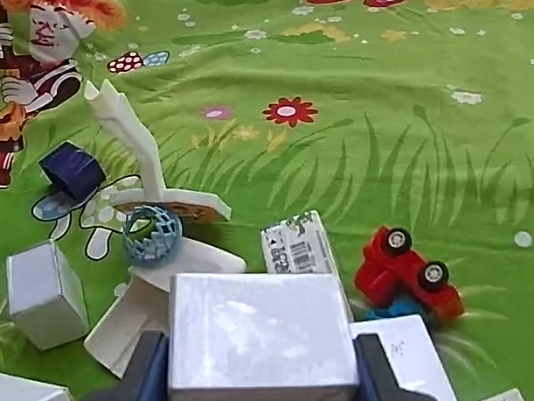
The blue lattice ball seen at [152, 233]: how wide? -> Something like 3.4 centimetres.
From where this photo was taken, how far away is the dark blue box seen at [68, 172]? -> 36.2 centimetres, roughly.
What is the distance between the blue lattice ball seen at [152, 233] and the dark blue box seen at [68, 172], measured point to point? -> roughly 11.9 centimetres
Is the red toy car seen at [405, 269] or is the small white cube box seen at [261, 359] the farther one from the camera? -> The red toy car is the more distant one.
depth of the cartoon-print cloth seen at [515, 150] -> Maybe 30.5 centimetres.
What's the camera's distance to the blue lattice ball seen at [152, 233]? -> Roughly 28.1 centimetres from the viewpoint.
